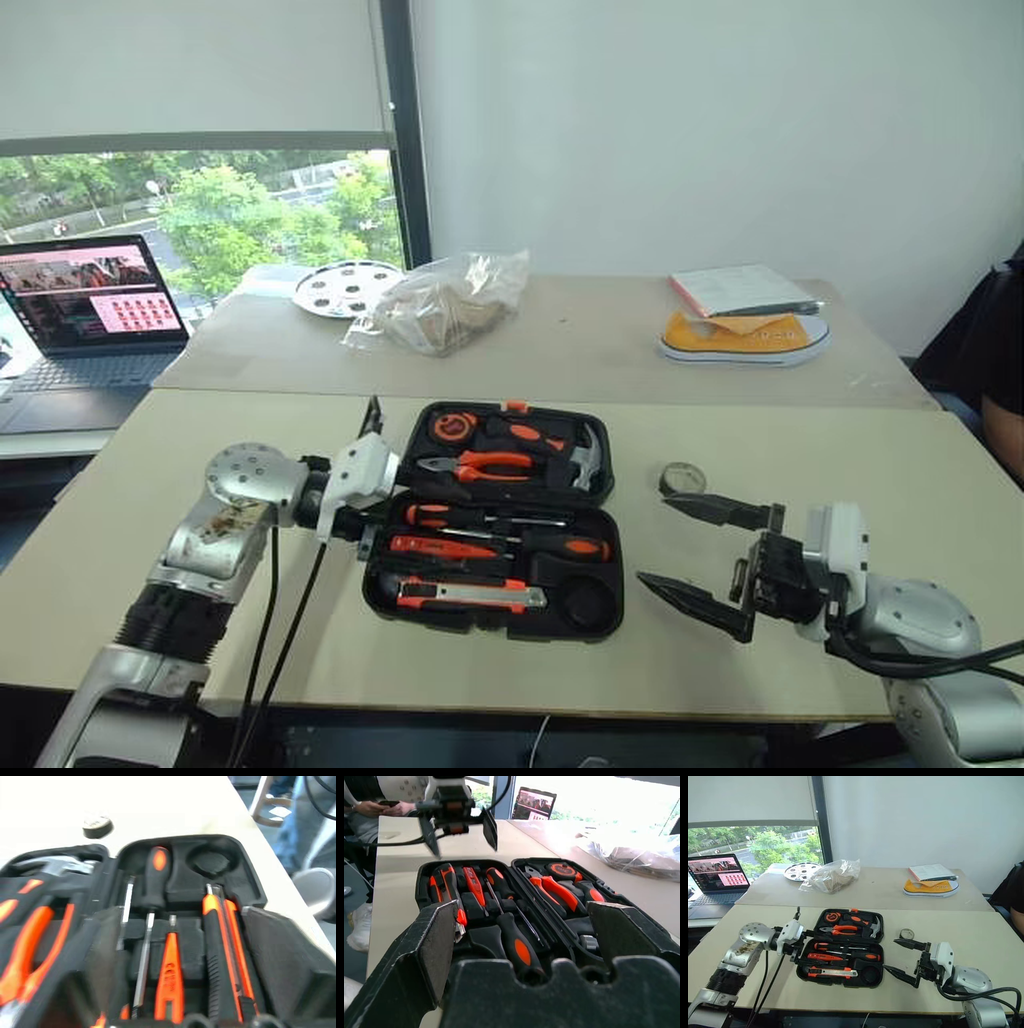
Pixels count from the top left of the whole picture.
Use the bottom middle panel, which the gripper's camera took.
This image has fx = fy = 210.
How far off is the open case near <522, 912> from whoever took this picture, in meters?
0.256
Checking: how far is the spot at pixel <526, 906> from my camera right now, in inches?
10.3
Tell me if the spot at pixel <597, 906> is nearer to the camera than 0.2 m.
yes
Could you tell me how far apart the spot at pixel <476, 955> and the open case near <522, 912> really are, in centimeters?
8.2
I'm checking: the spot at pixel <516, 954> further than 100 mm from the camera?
yes
